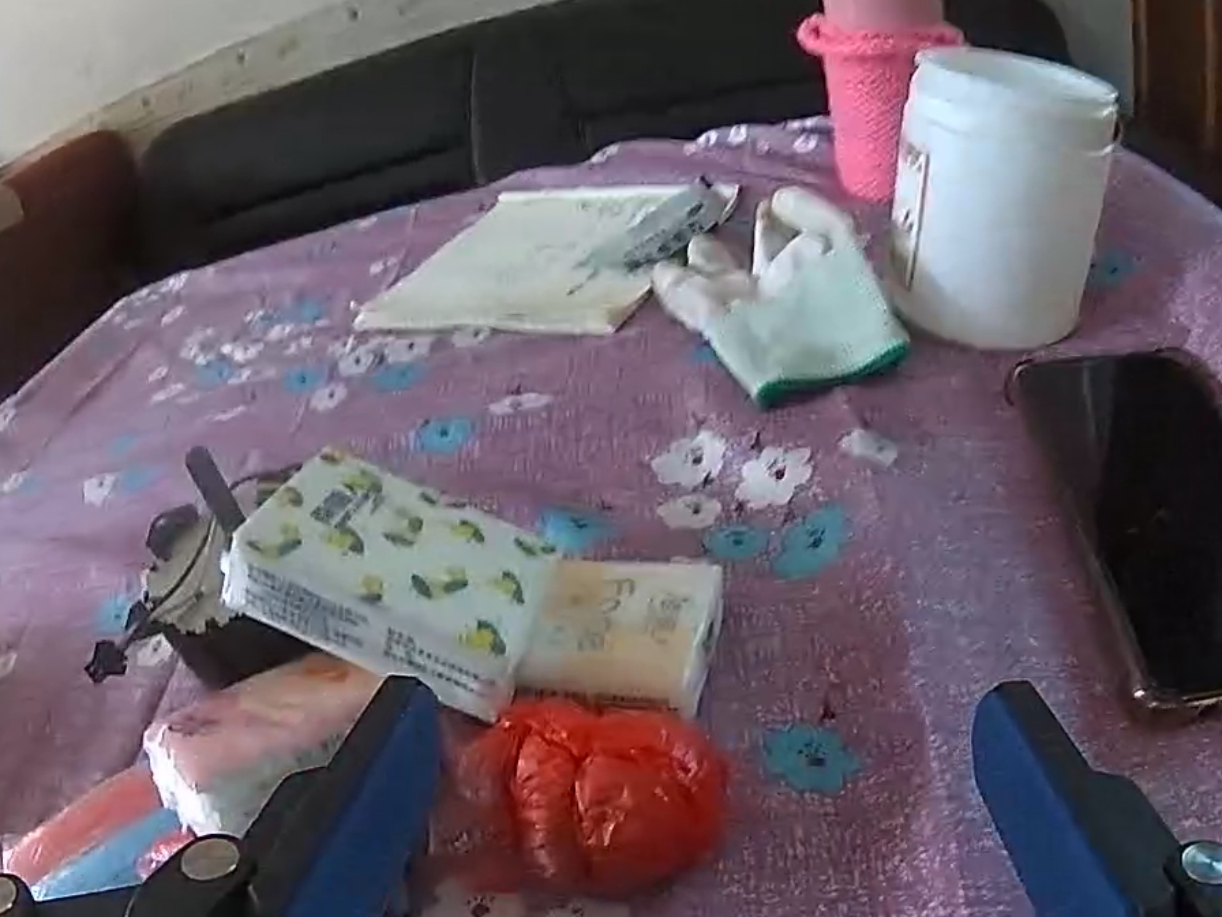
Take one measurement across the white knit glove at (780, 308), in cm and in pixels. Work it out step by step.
Physical span: about 7.2 cm
Edge pixels: (712, 351), (867, 256)
Apparent span = sqrt((867 - 712)^2 + (351 - 256)^2) = 182 px
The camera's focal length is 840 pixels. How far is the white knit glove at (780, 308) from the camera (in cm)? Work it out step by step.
Distance from the camera = focal length * physical span / apparent span = 840 * 7.2 / 182 = 33.2 cm
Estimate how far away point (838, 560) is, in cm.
24.4
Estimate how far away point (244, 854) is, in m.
0.070
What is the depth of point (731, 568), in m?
0.255
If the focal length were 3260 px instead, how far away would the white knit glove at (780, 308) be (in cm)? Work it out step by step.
Distance from the camera = focal length * physical span / apparent span = 3260 * 7.2 / 182 = 129.0 cm
